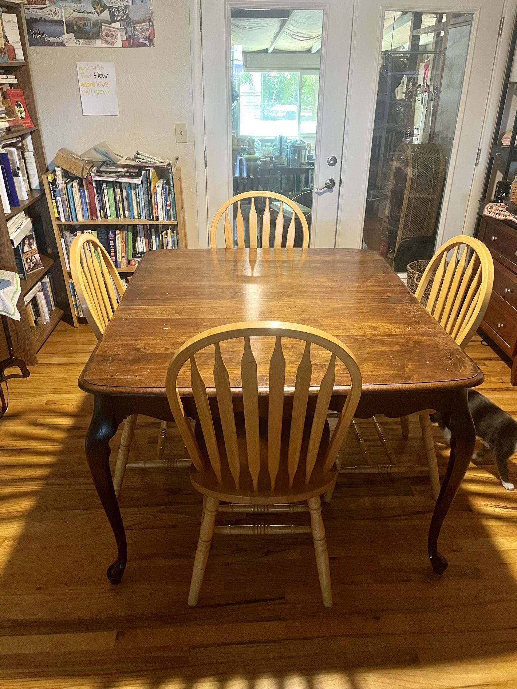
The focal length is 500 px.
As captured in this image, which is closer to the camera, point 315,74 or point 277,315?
point 277,315

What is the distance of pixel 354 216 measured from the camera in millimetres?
3277

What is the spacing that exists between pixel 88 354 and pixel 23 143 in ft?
4.13

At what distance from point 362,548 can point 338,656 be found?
39 centimetres

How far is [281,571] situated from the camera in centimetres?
161

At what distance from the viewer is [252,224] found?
7.65 ft

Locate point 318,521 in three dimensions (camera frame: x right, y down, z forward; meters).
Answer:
(0.17, 0.51, 1.44)

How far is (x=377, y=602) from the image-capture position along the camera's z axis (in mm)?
1513

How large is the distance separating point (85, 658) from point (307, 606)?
642 millimetres

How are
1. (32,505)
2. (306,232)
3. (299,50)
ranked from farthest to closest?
(299,50), (306,232), (32,505)

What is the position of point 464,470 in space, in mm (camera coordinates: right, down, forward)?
(578, 353, 1395)

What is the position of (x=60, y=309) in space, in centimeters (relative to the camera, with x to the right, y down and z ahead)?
(-134, -24, 336)

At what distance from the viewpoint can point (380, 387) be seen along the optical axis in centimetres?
123

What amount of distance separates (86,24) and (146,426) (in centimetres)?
221

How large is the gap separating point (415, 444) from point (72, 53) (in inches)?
109

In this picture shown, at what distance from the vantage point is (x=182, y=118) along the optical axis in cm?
297

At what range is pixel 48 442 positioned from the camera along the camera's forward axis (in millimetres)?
2171

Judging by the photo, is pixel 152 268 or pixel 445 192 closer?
pixel 152 268

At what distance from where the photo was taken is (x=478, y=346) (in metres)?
3.00

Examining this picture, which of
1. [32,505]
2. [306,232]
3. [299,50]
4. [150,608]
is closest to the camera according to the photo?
[150,608]

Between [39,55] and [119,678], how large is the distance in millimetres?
3036

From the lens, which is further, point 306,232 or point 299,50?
point 299,50

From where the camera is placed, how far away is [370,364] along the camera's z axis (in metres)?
1.32
